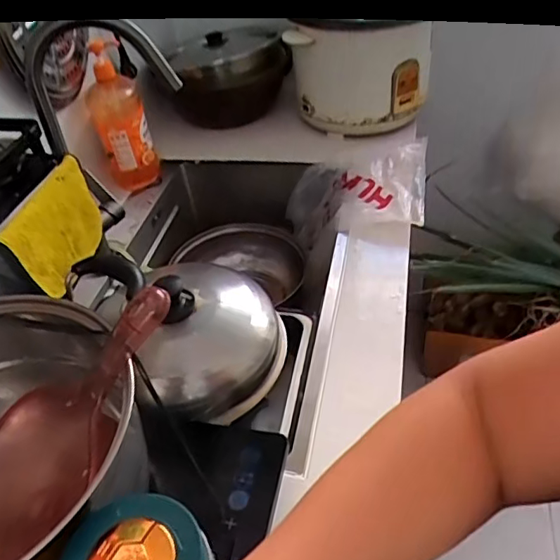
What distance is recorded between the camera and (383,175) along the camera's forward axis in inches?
38.81

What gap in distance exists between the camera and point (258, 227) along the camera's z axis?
1166mm

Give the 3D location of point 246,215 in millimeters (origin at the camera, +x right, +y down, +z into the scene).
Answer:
(-70, -135, 1164)

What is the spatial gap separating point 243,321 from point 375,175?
0.384 m

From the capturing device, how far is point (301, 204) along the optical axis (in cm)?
107.6

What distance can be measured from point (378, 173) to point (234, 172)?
311mm

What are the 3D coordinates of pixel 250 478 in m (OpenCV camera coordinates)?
(-0.030, 0.201, 0.562)

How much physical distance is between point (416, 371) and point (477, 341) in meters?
0.206

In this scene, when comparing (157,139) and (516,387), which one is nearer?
(516,387)

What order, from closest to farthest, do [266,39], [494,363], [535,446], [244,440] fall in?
[535,446] < [494,363] < [244,440] < [266,39]

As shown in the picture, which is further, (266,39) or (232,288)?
(266,39)

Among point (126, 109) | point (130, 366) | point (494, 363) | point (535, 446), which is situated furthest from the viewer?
point (126, 109)

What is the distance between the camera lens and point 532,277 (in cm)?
124.1

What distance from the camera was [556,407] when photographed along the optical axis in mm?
283

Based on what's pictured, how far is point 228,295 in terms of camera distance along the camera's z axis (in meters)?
0.759

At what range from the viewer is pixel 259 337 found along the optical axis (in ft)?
2.469

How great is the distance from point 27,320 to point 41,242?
0.154m

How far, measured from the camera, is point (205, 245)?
1169 millimetres

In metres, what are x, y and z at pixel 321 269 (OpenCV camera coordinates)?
(0.078, -0.019, 1.039)

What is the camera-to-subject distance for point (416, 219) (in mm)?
890

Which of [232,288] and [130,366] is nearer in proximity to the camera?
[130,366]

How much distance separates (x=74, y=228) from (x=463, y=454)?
1.894 feet

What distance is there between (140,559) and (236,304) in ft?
1.438
